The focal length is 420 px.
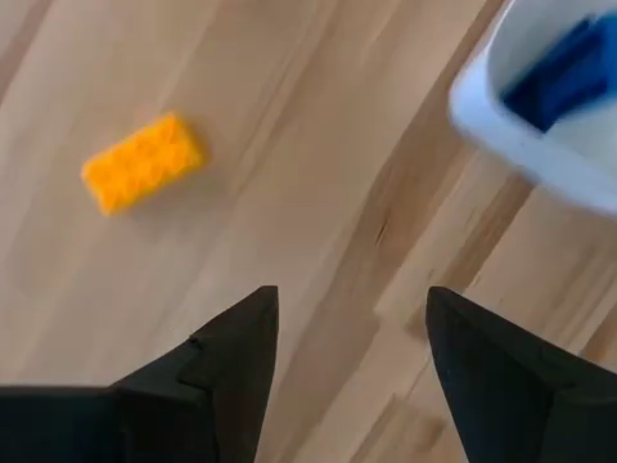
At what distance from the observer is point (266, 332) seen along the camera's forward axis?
0.087 metres

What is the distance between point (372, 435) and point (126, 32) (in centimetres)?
30.2

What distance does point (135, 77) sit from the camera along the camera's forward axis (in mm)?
258

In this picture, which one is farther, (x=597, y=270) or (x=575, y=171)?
(x=597, y=270)

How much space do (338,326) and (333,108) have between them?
5.45 inches

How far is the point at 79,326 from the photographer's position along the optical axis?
279mm

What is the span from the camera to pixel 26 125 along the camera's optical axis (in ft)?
0.866

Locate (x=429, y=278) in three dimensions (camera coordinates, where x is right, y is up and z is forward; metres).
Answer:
(0.079, -0.030, 0.266)

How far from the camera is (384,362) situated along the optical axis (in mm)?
274

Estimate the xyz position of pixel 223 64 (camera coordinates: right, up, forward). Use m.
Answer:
(-0.052, 0.101, 0.255)

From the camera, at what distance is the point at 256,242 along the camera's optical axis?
26.8cm

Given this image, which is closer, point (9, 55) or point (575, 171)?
point (575, 171)

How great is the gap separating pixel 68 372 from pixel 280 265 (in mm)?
162

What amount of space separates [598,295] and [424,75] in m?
0.182

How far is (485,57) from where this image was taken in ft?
0.579

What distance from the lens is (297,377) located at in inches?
10.92

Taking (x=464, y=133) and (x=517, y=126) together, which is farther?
(x=464, y=133)
